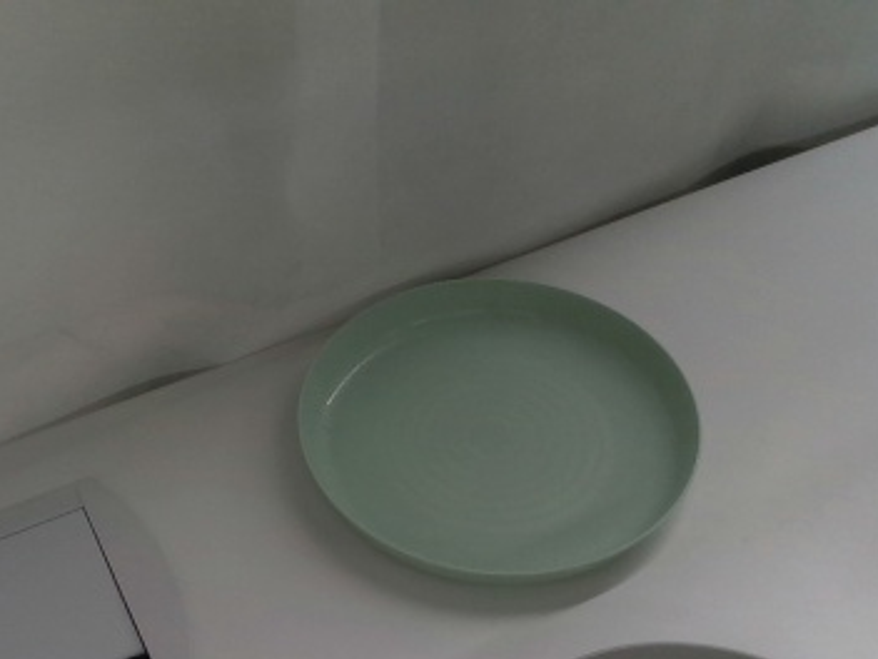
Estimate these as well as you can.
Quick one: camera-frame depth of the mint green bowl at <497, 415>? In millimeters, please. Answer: 549
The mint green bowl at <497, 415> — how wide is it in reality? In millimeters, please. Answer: 185
